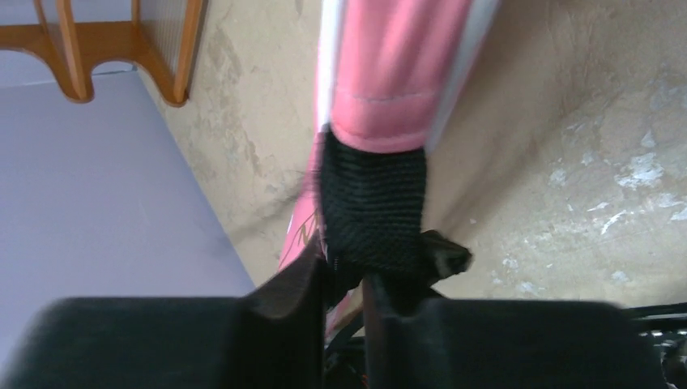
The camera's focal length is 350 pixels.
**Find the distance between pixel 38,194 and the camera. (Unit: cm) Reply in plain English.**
Pixel 38,194 has a depth from the camera of 65.0 centimeters.

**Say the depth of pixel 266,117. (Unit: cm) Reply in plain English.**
Pixel 266,117 lies at roughly 47.7 centimeters from the camera.

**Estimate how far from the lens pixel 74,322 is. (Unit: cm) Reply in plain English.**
From the viewpoint of this photo, pixel 74,322 is 3.3 centimeters away.

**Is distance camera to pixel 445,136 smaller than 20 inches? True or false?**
True

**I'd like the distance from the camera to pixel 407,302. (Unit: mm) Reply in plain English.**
The estimated depth of pixel 407,302 from the camera is 74 millimeters.

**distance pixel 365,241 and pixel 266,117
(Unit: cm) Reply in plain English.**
The Euclidean distance from pixel 365,241 to pixel 266,117 measures 40.3 centimeters.

